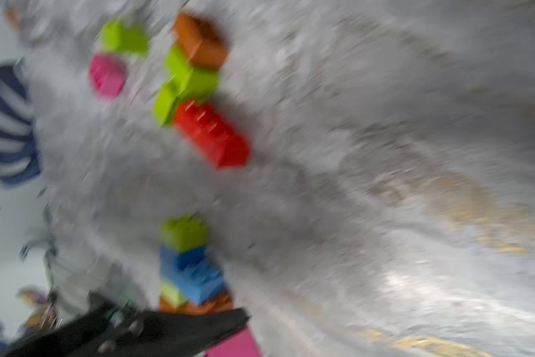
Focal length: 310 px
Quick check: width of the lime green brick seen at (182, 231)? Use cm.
4.3 centimetres
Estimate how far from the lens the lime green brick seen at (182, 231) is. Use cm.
29.2 centimetres
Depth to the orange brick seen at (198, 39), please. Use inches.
9.1 inches
